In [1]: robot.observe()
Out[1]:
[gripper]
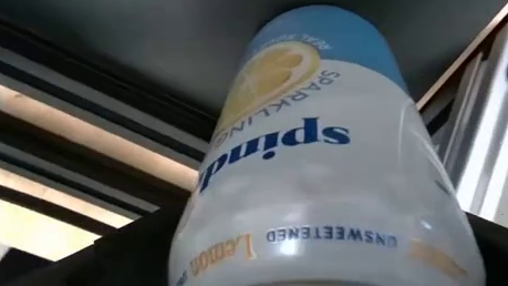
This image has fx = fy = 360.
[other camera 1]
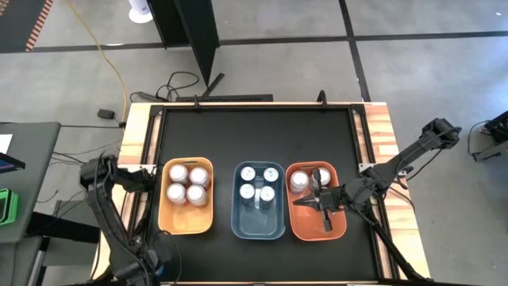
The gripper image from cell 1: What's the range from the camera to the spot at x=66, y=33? about 6.0 inches
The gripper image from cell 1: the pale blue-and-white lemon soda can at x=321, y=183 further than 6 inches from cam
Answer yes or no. no
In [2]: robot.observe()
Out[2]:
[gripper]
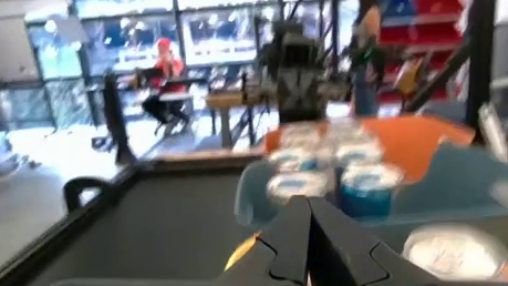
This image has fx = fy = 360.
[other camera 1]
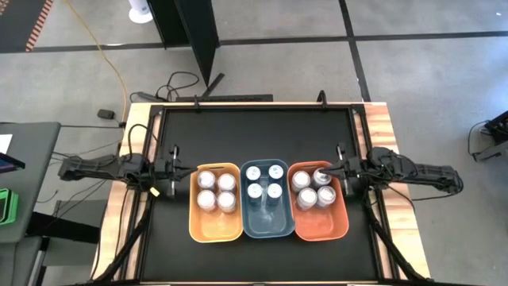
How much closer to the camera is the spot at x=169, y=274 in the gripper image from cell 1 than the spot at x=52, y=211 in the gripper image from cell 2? 114.0 inches
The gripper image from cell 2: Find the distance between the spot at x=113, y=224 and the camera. about 22.7 inches
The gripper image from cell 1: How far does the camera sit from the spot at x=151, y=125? about 6.3 inches
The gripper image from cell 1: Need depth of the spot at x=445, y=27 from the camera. about 5.4 inches
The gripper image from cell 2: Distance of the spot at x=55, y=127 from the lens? about 175.2 inches
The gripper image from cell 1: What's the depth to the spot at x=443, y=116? about 6.2 inches
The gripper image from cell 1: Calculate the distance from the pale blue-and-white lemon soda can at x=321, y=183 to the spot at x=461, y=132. about 4.2 inches
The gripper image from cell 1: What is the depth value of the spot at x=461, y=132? about 5.5 inches
